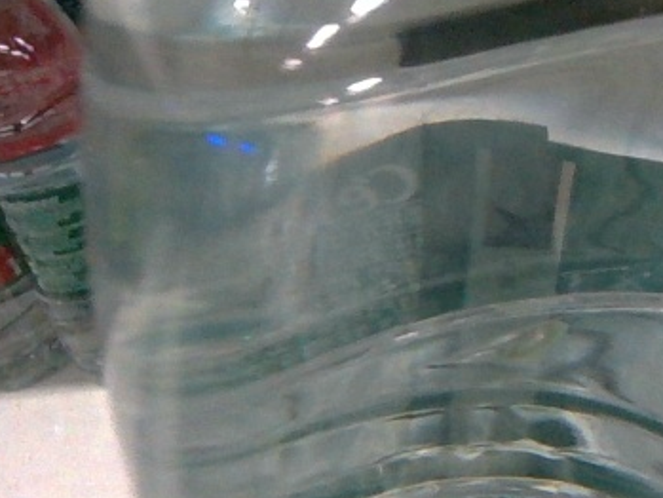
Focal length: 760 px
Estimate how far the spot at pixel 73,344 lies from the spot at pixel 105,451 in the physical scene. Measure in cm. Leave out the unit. 5.3
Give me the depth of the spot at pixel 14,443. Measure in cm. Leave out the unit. 38.0
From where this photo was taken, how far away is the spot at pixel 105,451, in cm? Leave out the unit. 36.5
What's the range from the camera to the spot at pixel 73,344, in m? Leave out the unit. 0.379
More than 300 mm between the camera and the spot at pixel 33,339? yes
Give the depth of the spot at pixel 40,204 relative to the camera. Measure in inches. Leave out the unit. 12.9
